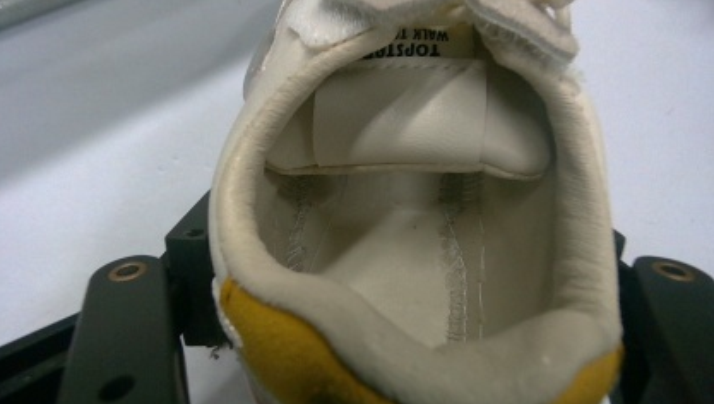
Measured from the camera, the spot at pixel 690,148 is 15.9 cm away.
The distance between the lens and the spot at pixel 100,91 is 13.1 cm.
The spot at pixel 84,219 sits 11.3 cm from the camera.
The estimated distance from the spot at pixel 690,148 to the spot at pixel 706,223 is 3.5 cm.
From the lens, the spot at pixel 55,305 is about 10.3 cm away.
